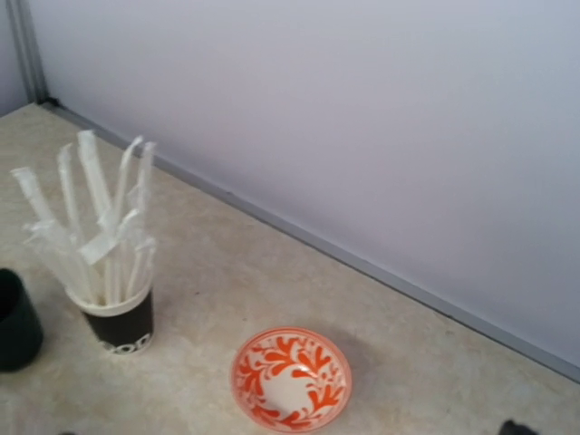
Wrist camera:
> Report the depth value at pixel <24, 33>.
840 mm.
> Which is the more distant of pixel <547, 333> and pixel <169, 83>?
Pixel <169, 83>.
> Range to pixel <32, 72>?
891 mm.
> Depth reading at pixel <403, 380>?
494 mm.
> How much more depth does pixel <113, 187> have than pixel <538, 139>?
278 mm.
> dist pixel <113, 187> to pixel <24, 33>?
446 mm.
